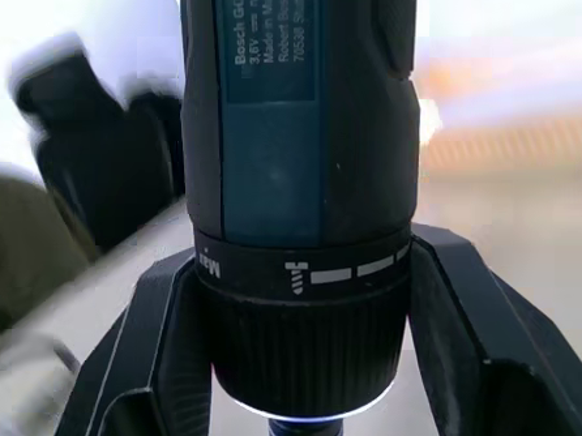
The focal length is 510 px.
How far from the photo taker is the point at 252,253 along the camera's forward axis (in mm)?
74

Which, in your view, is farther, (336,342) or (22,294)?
(22,294)

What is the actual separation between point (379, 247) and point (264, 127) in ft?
0.079

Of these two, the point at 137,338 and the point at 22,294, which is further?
the point at 22,294

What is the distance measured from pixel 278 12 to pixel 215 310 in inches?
1.80

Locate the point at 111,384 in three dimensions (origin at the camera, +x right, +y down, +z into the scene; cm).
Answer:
(-2.2, 2.0, 6.2)

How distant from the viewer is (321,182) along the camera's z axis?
0.070 meters

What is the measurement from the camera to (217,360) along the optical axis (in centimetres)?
8.9

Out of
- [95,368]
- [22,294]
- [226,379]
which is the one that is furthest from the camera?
[22,294]

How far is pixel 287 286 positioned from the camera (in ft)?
0.243

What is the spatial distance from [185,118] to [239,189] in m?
0.016

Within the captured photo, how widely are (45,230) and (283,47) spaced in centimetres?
95.7

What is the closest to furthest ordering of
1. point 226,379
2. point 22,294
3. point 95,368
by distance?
1. point 95,368
2. point 226,379
3. point 22,294

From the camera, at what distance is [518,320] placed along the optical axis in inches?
2.58

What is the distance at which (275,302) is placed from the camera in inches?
2.97

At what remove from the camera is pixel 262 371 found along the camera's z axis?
0.082 m

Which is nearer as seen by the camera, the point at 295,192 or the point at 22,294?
the point at 295,192

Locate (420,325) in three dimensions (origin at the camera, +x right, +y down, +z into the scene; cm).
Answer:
(2.1, 1.7, 8.4)

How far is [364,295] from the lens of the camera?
0.077m

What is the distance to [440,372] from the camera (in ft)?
0.246

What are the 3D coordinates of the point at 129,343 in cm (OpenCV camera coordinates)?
(-2.1, 1.7, 6.7)
